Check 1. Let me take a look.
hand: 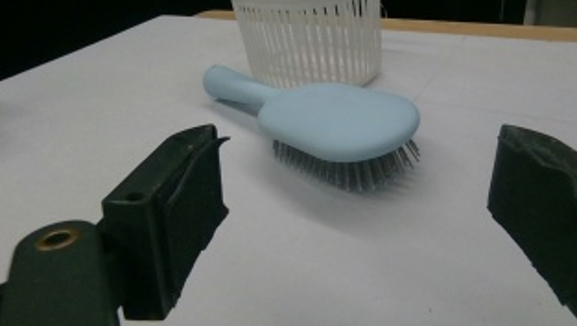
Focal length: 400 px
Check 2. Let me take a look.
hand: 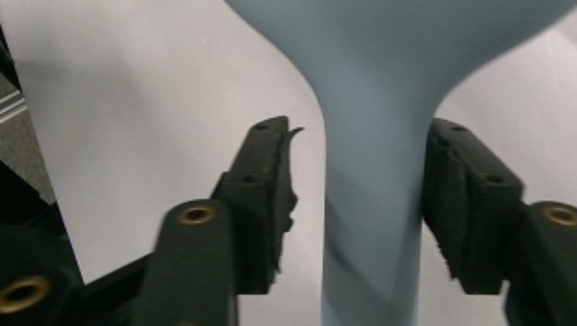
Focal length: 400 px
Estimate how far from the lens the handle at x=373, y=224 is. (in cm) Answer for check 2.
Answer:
roughly 8.6 cm
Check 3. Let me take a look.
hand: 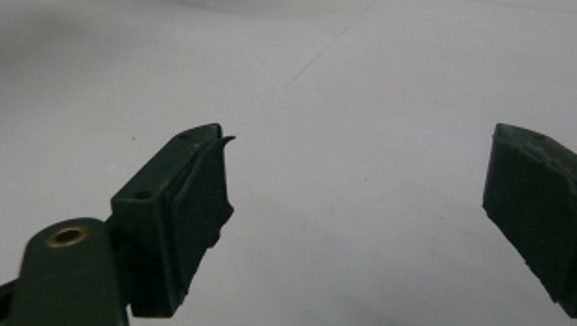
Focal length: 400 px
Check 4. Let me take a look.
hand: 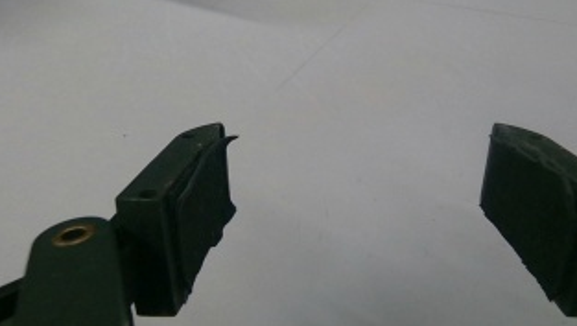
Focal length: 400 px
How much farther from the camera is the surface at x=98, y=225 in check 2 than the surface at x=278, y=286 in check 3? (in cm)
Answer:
5.2 cm
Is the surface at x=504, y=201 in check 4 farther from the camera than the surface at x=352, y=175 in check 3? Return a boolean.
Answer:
false
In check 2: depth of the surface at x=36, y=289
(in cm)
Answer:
roughly 6.4 cm
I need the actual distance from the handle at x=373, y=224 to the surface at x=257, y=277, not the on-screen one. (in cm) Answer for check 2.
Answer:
roughly 2.7 cm
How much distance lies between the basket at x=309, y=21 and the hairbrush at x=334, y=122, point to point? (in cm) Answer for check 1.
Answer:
roughly 11.5 cm
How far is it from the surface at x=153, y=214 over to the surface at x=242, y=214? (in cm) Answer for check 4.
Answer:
roughly 11.1 cm
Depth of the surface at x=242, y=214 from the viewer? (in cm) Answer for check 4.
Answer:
roughly 17.9 cm
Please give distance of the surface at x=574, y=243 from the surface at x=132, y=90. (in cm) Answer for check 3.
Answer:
roughly 25.8 cm
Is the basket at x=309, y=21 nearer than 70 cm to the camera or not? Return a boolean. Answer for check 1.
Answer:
true
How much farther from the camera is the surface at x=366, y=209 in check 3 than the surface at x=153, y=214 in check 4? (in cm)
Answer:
10.1 cm
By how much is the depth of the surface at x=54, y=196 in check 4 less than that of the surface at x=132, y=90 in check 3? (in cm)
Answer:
6.2 cm
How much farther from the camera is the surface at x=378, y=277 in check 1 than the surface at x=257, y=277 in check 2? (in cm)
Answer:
10.8 cm
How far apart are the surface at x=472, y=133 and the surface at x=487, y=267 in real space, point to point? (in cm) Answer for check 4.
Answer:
roughly 7.2 cm
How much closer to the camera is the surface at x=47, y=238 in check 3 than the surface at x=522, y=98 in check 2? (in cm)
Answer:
12.1 cm
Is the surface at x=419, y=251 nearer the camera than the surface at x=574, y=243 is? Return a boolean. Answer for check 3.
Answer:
false
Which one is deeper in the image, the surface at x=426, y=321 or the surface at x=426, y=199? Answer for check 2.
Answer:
the surface at x=426, y=321
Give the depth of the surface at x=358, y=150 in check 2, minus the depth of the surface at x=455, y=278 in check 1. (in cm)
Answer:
-9.9 cm
